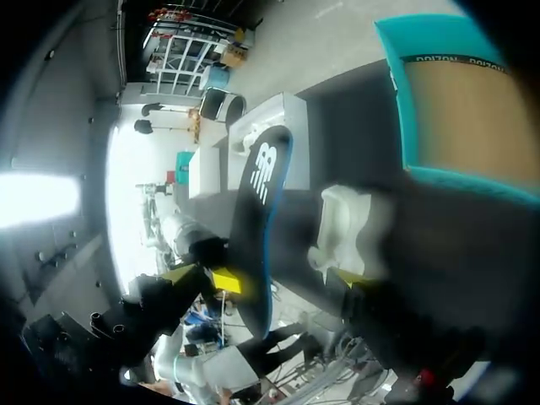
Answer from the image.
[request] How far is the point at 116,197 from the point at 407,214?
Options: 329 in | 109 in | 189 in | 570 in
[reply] 189 in
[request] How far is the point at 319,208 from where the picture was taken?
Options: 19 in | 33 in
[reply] 19 in
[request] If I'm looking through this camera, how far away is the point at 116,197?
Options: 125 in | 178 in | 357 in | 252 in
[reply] 125 in
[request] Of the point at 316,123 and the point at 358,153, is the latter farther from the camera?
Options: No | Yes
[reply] No
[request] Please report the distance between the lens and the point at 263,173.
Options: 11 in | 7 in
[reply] 7 in
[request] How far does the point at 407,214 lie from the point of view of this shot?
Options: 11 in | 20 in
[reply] 11 in
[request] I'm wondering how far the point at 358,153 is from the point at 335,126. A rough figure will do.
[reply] 4 in
